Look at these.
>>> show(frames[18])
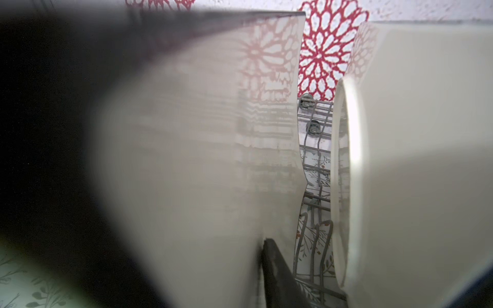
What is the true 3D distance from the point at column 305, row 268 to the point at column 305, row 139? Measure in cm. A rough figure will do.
25 cm or so.
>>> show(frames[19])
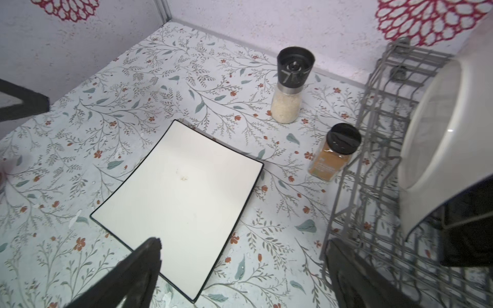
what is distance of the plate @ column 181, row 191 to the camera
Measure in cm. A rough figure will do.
The depth is 32 cm.
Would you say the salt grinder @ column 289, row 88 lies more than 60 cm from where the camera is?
No
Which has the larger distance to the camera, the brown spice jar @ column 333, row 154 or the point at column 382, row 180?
It's the point at column 382, row 180.
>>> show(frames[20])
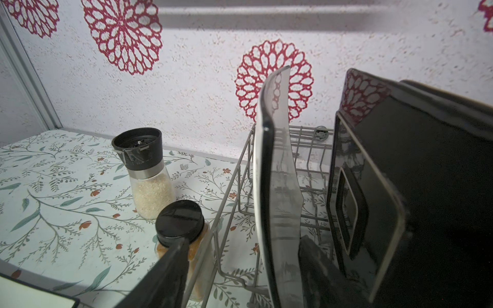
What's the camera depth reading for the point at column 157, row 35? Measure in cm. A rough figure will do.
That's 39 cm.
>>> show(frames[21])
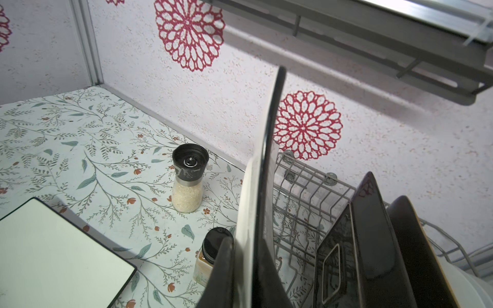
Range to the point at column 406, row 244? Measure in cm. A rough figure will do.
Approximately 21 cm.
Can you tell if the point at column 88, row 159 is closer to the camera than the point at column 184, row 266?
No
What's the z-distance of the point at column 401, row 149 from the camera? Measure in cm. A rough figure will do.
The point at column 401, row 149 sits about 36 cm away.
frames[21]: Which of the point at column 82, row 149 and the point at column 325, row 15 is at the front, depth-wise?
The point at column 325, row 15, it seems.
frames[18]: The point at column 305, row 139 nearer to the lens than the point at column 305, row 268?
No
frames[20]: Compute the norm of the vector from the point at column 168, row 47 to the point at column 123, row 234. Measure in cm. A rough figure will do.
Around 37 cm, point to point.
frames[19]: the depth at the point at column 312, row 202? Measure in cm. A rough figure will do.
Around 31 cm.
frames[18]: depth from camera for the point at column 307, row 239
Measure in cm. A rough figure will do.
Approximately 23 cm.
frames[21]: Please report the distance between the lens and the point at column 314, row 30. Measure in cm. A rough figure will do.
Roughly 24 cm from the viewpoint.
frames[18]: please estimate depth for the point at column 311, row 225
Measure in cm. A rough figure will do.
Depth: 24 cm.
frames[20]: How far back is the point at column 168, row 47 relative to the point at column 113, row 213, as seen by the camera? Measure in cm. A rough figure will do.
The gap is 10 cm.
